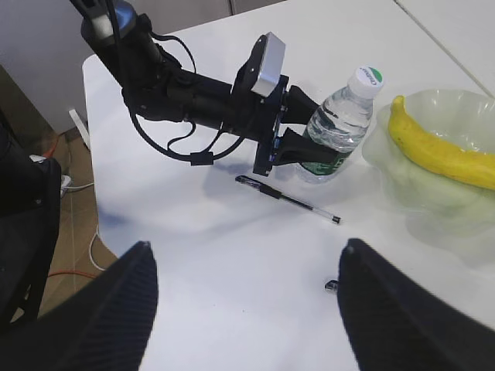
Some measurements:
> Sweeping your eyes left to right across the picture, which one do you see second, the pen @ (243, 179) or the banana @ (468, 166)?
the banana
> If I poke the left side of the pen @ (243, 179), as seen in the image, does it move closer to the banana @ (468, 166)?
yes
